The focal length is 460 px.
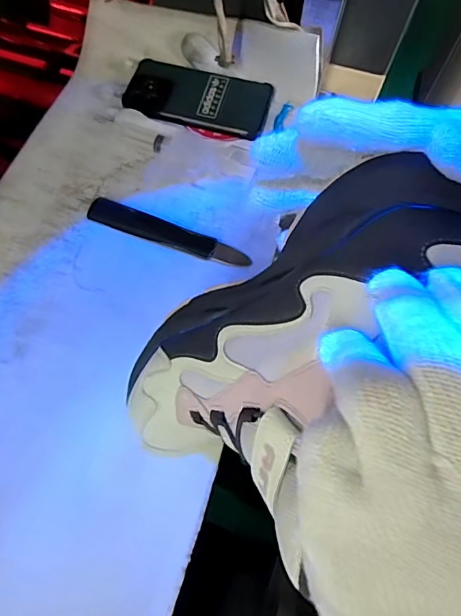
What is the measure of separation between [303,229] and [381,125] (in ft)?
0.225

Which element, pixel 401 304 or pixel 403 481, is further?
pixel 401 304

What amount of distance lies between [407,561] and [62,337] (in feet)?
1.116

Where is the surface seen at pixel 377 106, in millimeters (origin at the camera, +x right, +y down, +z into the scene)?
(70, -96, 210)

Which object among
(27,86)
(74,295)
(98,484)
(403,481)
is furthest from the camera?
(27,86)

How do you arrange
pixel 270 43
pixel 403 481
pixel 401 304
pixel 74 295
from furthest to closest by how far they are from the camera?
1. pixel 270 43
2. pixel 74 295
3. pixel 401 304
4. pixel 403 481

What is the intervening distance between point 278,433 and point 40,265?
1.032ft

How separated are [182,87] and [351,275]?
1.335ft

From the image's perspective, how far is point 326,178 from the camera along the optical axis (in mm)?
247

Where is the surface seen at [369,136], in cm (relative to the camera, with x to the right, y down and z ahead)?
(6.5, -8.0, 20.9)

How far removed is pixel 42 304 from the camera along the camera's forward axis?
1.362ft

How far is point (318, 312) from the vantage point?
21.6cm

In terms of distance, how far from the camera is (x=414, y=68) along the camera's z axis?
1.135 meters

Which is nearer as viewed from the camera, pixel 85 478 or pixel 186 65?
pixel 85 478

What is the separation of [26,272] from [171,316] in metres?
0.187

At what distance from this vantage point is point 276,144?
22.2 cm

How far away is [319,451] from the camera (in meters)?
0.152

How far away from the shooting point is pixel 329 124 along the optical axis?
0.660 feet

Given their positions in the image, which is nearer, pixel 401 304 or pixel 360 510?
pixel 360 510

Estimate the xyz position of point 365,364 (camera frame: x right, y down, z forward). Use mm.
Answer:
(44, 17, 154)

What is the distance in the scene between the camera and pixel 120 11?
1.713 ft

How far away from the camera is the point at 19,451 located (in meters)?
0.378

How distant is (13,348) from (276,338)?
0.894ft
